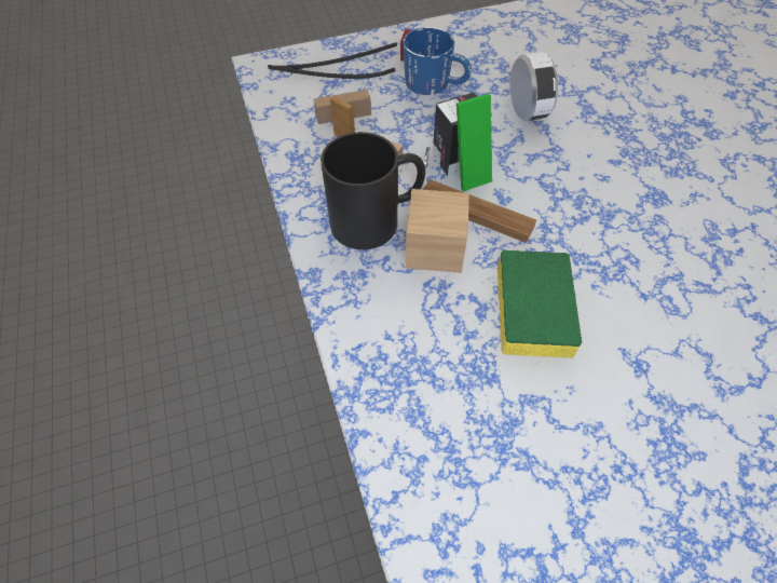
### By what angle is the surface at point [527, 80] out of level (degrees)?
88

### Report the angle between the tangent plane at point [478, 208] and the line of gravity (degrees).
89

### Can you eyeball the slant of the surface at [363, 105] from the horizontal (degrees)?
89

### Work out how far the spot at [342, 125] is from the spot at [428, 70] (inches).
6.0

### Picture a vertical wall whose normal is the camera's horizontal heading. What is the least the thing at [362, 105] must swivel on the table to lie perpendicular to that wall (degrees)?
76

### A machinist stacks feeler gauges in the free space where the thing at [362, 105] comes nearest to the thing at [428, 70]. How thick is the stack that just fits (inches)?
2.7

